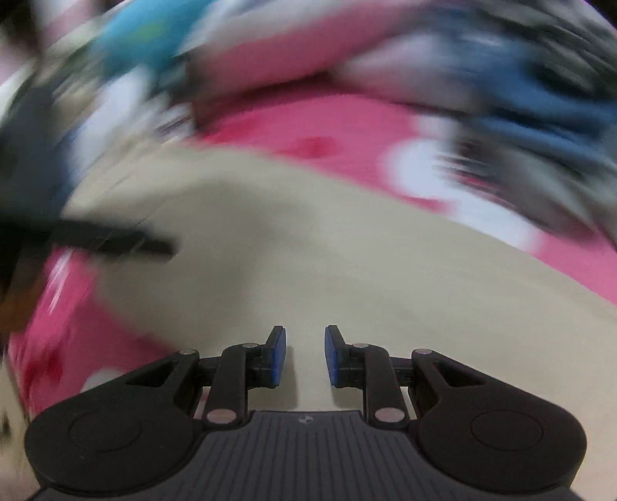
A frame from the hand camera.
depth reading for the surface at (68, 337): 217 mm
the surface at (523, 338) depth value: 149 mm
measured depth of the surface at (447, 434): 48 mm
camera-to-surface at (177, 193) distance: 301 mm
